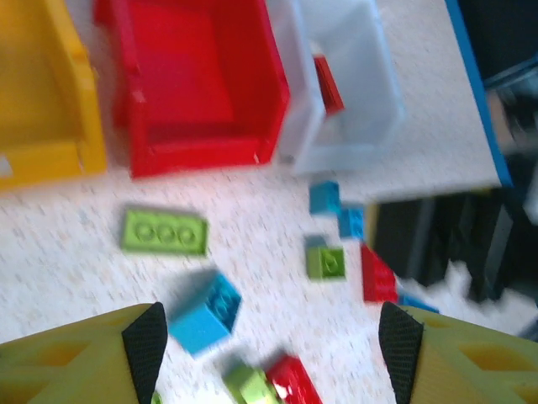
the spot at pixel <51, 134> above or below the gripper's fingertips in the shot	Above
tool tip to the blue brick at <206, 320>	6.1 inches
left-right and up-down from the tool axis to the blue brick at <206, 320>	Left: 1.9 inches; down: 4.3 inches
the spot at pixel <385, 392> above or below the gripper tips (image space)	Below
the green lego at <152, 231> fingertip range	7.2 inches
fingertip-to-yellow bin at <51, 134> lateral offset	Left: 6.3 inches
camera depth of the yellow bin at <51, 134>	9.2 inches
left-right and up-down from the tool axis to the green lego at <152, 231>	Left: 3.7 inches; down: 2.4 inches
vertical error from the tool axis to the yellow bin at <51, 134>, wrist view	Up: 0.4 inches
